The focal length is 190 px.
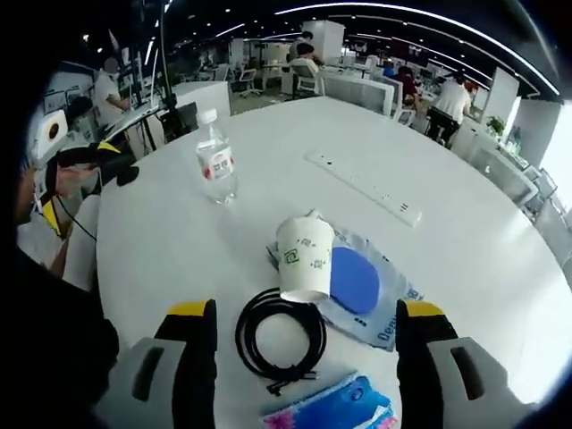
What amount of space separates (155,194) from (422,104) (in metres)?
2.688

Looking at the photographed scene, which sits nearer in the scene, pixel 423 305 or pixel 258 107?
pixel 423 305

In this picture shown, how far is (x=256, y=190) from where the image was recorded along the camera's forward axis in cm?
37.3

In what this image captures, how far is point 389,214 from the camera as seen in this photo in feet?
1.145

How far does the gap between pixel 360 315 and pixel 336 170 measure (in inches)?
12.71

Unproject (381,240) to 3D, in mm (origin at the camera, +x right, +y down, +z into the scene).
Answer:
(137, 39, 307)

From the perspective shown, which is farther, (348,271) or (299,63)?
(299,63)

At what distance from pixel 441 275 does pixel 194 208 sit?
48.4 centimetres

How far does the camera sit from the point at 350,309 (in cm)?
21.9

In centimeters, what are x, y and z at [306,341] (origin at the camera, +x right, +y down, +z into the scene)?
(0.5, 15.3, 19.9)

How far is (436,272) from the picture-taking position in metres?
0.265

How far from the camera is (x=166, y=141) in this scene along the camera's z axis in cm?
148.4

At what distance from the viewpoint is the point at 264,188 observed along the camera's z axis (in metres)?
0.380

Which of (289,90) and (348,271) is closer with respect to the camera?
(348,271)

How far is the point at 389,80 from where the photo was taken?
1.530 m

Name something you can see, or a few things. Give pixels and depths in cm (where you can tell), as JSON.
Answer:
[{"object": "bottle", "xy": [217, 165], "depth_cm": 27.4}, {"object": "white power strip", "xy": [362, 186], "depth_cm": 39.9}, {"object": "cup", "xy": [306, 255], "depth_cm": 19.7}, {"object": "cable", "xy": [280, 336]}, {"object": "wipes packet", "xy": [371, 290], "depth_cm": 23.2}]

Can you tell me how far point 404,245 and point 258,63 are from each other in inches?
205.66

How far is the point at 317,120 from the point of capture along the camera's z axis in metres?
0.652
